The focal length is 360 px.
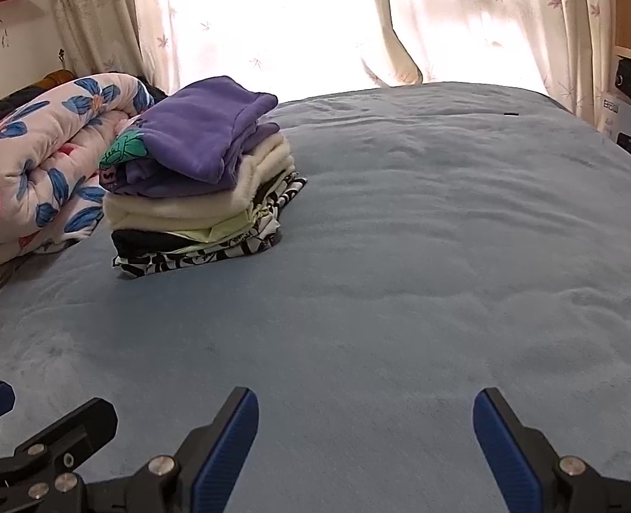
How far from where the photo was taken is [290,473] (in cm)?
18.0

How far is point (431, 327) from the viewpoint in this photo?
24.6 centimetres

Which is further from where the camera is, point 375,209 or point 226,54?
point 226,54

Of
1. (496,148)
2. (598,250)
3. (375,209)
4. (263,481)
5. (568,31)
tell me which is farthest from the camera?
(568,31)

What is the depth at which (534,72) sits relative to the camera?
1052 millimetres

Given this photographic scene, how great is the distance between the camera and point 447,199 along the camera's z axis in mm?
393

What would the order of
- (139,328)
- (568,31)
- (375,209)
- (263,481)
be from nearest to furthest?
(263,481)
(139,328)
(375,209)
(568,31)

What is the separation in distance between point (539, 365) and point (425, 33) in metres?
1.271

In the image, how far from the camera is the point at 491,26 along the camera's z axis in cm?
102.1

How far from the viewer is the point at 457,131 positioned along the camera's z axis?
1.928 feet

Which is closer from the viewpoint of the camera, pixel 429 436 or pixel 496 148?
pixel 429 436

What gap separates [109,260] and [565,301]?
58.5 cm

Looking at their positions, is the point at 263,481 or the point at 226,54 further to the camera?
the point at 226,54

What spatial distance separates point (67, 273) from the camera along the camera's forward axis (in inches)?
20.36

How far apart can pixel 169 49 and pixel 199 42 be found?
141mm

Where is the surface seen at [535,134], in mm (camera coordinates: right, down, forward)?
(382, -232, 534)

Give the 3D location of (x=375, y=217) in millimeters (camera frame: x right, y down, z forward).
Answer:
(65, -43, 390)

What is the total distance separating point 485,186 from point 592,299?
0.216 metres

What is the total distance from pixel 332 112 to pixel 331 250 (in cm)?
63.0

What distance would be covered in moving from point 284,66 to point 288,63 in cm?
1.7

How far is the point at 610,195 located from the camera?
0.339m

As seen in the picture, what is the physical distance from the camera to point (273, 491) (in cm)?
17.2

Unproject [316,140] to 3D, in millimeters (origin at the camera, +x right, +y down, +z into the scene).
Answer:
(-3, -227, 681)
